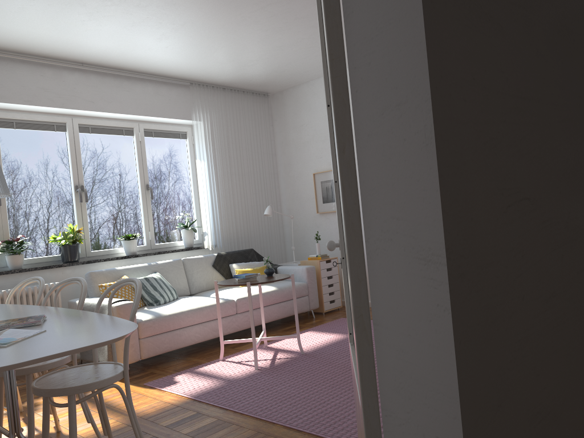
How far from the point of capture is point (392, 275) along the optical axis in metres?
0.57

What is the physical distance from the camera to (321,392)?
3.26 meters

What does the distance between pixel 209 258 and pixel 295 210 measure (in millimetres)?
1650

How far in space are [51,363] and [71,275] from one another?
2479 mm

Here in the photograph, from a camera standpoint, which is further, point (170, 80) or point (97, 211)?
point (170, 80)

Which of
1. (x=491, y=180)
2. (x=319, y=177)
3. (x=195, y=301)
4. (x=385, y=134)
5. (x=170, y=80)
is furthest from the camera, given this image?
(x=319, y=177)

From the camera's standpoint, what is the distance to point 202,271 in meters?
5.56

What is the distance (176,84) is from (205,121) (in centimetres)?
53

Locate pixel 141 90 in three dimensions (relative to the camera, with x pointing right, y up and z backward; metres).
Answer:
(-1.66, 1.51, -5.60)

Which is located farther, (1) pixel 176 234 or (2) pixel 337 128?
(1) pixel 176 234

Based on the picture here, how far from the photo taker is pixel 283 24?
4.57 m

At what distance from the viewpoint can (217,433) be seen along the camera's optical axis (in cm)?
279

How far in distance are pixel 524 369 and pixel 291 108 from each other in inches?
252

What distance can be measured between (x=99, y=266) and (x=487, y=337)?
5.04 m

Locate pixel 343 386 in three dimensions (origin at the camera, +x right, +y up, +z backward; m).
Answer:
(0.34, -1.05, -3.34)

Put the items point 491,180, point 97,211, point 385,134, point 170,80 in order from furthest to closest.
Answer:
point 170,80 → point 97,211 → point 491,180 → point 385,134

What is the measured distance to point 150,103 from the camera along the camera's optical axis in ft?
18.6

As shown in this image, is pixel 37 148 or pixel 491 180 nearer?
pixel 491 180

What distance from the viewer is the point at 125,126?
5.67 m

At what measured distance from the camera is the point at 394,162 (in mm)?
558

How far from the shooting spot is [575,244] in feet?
2.83

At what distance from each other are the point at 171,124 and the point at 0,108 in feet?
6.18

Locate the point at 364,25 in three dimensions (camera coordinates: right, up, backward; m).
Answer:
(0.08, 0.23, -0.57)
